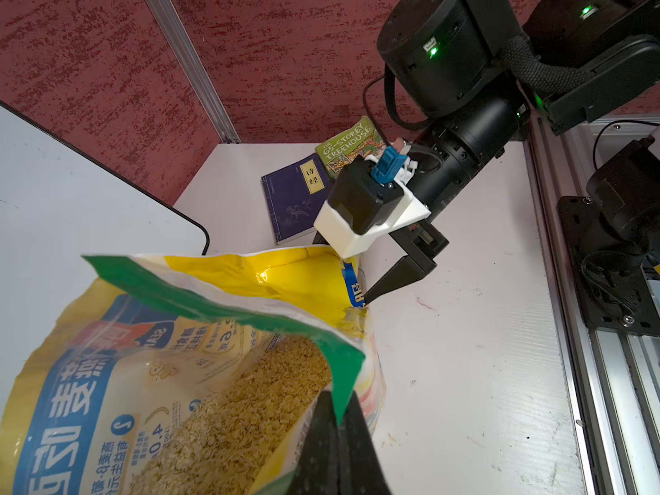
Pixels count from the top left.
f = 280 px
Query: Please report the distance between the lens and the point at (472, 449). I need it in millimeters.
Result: 290 mm
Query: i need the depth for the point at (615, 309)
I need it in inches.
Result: 12.8 in
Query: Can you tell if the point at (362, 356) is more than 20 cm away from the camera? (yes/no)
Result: No
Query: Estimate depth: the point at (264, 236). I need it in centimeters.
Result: 52.1 cm
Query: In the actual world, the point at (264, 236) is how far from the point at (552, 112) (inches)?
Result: 17.3 in
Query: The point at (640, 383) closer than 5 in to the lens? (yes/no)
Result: No
